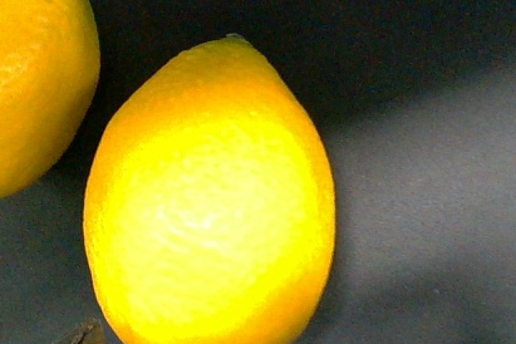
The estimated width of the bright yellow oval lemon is 67 millimetres.
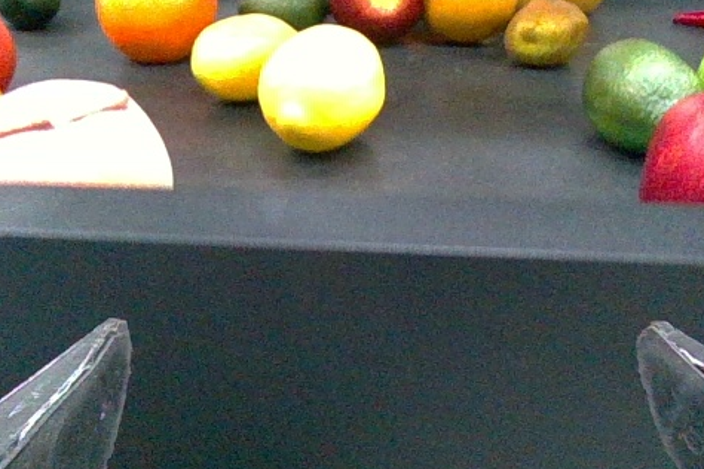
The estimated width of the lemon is 79 millimetres.
